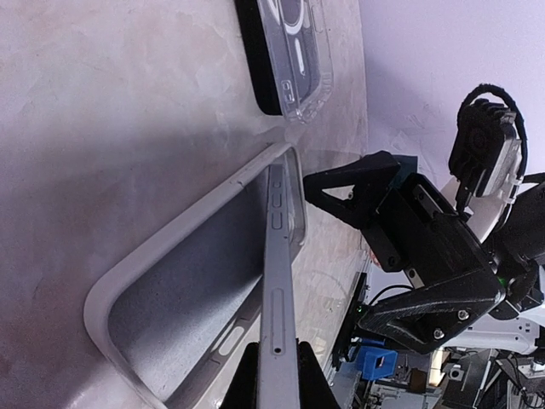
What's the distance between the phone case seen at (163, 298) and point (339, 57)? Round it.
About 29 centimetres.

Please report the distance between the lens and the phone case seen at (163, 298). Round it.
Close to 10 centimetres.

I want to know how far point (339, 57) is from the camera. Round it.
Close to 29 centimetres.

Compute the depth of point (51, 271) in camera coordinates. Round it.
Depth: 7 centimetres.

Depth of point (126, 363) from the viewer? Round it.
About 8 centimetres.

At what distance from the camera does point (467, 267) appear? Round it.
I'd estimate 16 centimetres.

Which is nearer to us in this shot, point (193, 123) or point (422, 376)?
Going with point (193, 123).

